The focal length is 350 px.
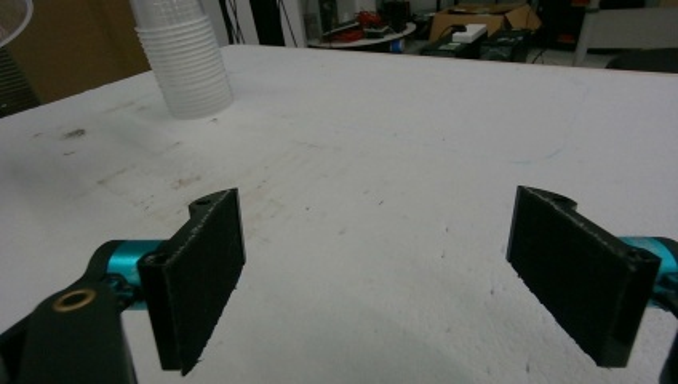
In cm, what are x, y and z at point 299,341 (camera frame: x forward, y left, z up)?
(14.1, 1.6, -6.1)

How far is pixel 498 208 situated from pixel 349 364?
0.384ft

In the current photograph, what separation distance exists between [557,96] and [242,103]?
0.31 metres

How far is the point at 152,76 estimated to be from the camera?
0.54 m

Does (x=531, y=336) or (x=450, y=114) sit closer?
(x=531, y=336)

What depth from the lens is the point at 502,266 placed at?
15.9 cm

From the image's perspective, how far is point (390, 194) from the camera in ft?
0.70

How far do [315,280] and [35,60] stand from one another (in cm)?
166.7

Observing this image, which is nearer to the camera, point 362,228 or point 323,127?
point 362,228

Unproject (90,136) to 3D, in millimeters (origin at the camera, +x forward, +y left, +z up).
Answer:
(360, 259, 57)

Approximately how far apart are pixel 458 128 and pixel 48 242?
0.29 metres

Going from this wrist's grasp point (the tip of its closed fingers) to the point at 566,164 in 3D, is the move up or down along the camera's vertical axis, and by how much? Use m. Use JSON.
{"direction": "up", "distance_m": 0.024}

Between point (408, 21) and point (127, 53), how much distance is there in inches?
96.78

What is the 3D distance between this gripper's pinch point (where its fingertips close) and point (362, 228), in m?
0.08

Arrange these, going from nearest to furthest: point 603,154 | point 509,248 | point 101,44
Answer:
point 509,248, point 603,154, point 101,44

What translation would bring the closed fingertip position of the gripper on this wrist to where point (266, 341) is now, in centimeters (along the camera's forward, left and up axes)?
(3.0, 3.9, -5.5)

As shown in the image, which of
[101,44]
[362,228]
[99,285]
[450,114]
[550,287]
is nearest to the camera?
[99,285]

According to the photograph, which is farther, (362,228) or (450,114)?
(450,114)

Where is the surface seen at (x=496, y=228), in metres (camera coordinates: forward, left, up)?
(0.179, -0.081, -0.019)

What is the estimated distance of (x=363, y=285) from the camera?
0.16 metres

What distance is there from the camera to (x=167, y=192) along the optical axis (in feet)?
0.81

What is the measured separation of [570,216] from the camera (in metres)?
0.08

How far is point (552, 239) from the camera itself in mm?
85

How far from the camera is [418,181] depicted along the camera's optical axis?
22.1cm

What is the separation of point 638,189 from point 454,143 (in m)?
0.11

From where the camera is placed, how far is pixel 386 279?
6.33 inches

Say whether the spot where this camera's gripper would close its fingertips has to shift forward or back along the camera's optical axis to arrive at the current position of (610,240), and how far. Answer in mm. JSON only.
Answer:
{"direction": "back", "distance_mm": 42}
